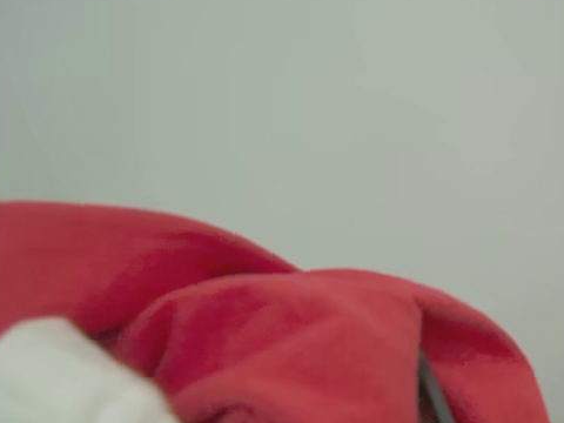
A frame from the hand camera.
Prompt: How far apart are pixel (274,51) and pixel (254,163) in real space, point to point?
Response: It comes to 11.3 cm.

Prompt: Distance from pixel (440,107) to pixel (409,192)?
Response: Looks like 8.9 cm.

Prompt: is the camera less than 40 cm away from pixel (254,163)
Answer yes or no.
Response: No.

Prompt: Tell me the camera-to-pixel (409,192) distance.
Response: It's roughly 60.8 cm from the lens.

